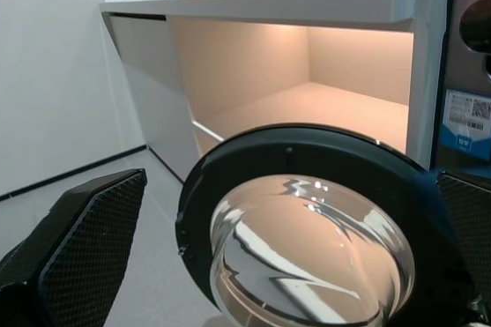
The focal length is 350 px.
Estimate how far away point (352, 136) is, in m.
0.42
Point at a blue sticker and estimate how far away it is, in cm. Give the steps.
Location: (471, 114)
Edge pixels: (464, 151), (473, 94)
Size in the image = √((473 − 464)² + (151 − 94)²) = 58 px
Actual size ≈ 6.9 cm
Depth = focal length × actual size ÷ size in the image = 350 × 6.9 ÷ 58 = 41.6 cm
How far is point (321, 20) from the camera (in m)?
0.45
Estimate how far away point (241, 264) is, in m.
0.48
